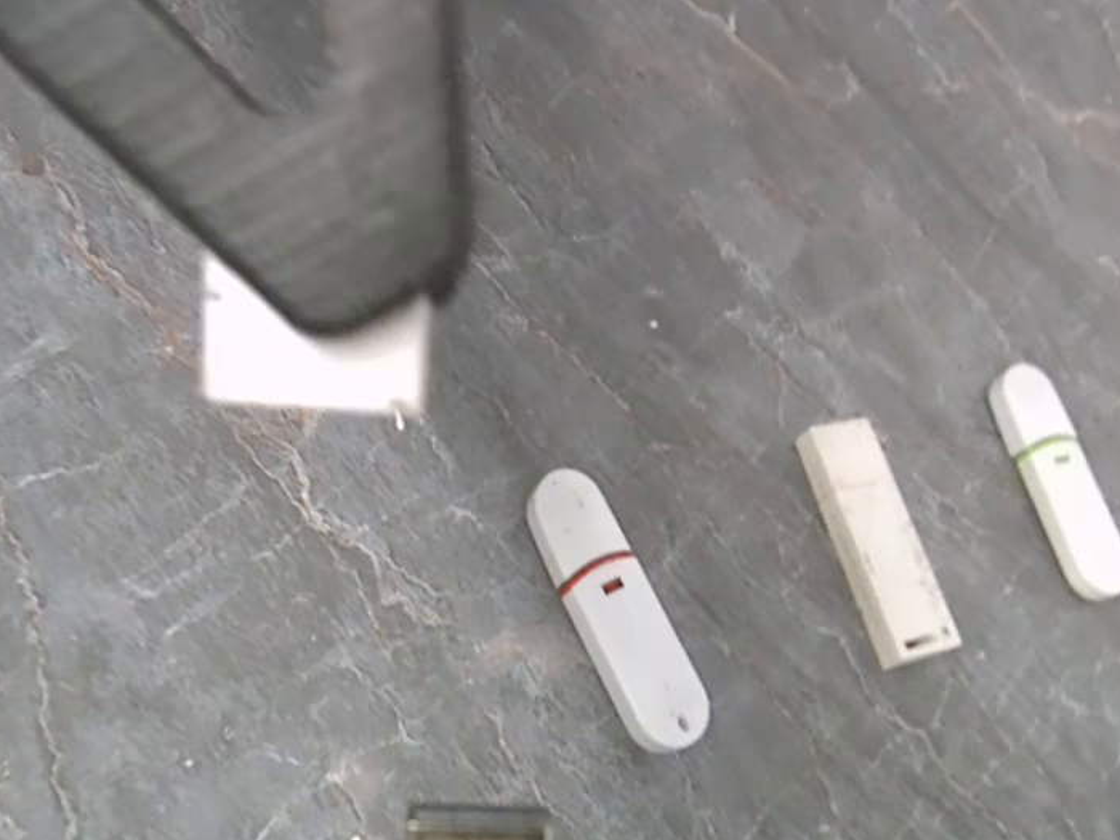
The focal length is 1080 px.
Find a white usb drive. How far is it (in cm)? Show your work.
Location: (630, 640)
Opposite edges: (548, 475), (683, 746)
Size in pixels = √((683 - 548)² + (746 - 475)²) = 303 px
Real size ≈ 6.0 cm
Depth = focal length × real size / size in pixels = 1080 × 6.0 / 303 = 21.4 cm
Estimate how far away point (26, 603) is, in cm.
20.1
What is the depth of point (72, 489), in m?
0.211
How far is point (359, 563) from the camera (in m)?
0.222
